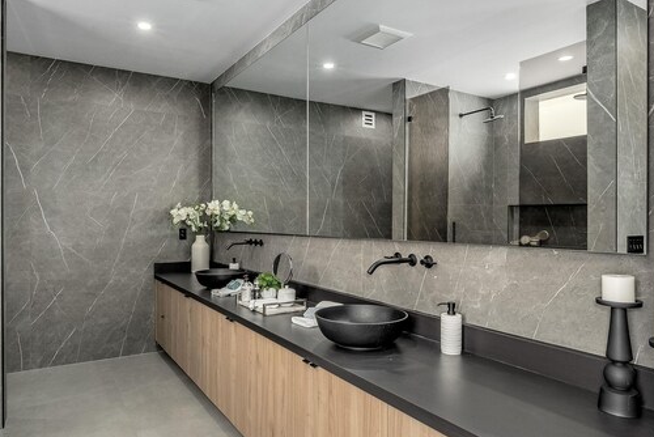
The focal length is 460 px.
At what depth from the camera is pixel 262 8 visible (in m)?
2.99

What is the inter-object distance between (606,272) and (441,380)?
616 millimetres

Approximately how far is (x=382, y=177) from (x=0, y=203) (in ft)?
7.74

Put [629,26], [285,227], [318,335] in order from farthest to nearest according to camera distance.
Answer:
1. [285,227]
2. [318,335]
3. [629,26]

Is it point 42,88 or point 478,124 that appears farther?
point 42,88

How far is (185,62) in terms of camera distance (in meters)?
4.00

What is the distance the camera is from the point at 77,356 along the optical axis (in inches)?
159

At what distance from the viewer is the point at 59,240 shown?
3.95 metres

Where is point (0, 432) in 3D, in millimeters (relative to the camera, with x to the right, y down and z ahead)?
(-2024, 1325, 2798)

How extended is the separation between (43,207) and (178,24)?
2.00 meters

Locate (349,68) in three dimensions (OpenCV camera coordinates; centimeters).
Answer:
(13, -86, 264)

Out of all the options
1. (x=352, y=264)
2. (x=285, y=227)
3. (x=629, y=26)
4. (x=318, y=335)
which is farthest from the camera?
(x=285, y=227)

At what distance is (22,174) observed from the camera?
3783 mm

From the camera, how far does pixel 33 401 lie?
3258 mm

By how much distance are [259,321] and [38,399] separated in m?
2.10

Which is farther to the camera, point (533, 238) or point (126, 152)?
point (126, 152)

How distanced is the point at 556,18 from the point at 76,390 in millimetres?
3840

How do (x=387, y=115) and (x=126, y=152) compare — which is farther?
(x=126, y=152)

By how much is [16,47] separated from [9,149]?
2.72 ft

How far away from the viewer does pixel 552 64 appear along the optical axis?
1.57 m

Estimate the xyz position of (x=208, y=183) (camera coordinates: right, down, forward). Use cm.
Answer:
(-121, -36, 465)

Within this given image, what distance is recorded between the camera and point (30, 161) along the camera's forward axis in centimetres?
382

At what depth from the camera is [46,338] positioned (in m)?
3.91
